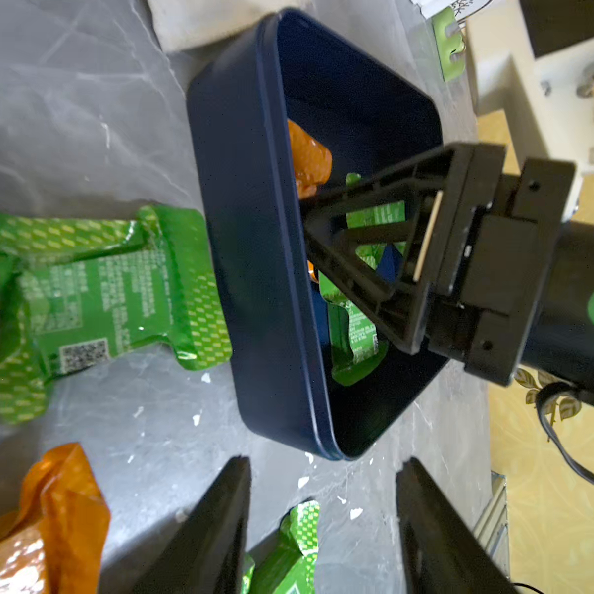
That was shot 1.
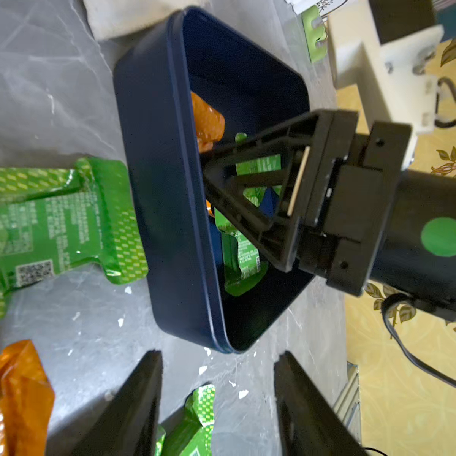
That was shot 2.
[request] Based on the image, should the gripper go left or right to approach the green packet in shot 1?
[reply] Left.
